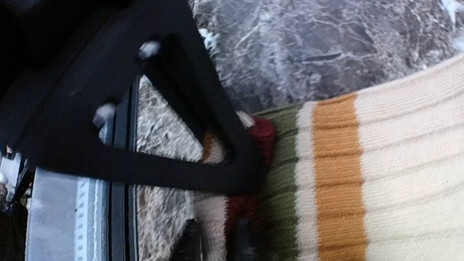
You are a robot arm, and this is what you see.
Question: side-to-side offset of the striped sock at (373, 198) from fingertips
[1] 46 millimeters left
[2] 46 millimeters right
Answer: 2

